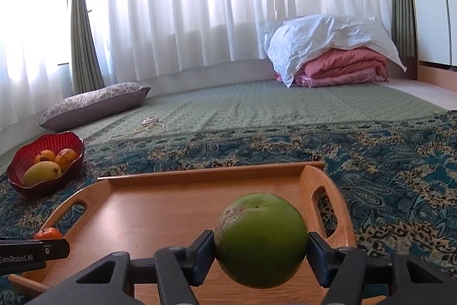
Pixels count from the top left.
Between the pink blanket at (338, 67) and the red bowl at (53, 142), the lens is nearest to the red bowl.
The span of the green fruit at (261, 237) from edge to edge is 5 cm.
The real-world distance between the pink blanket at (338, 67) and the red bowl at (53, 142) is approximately 124 cm.
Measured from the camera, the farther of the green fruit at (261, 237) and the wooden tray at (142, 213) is the wooden tray.
